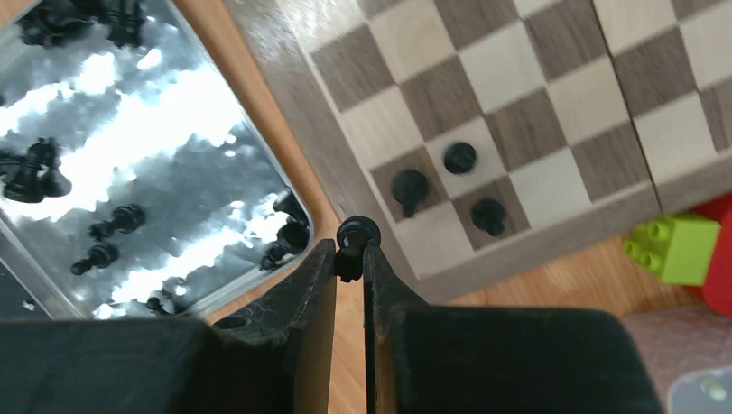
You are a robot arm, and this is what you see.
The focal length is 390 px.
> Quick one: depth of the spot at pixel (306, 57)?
The spot at pixel (306, 57) sits about 179mm away.
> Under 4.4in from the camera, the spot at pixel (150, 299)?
no
